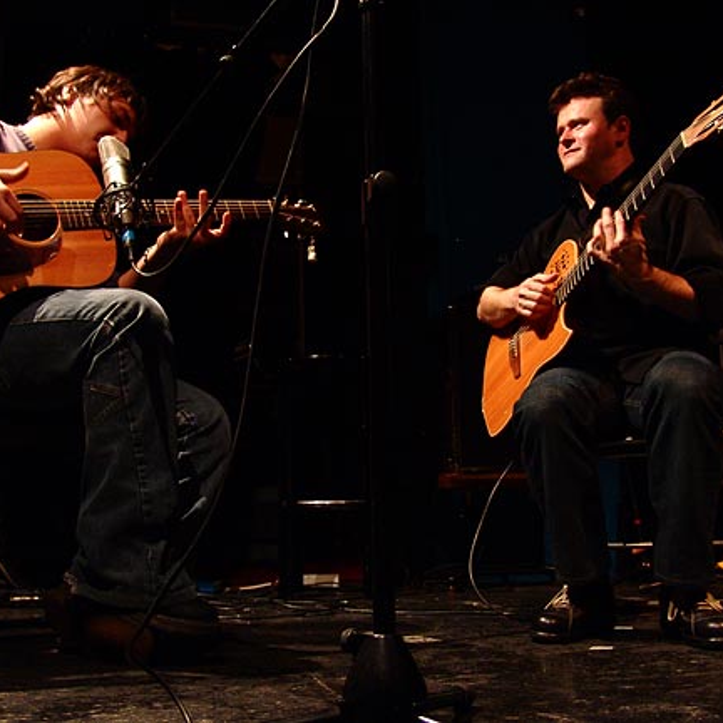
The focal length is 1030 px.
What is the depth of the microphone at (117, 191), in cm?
186.4
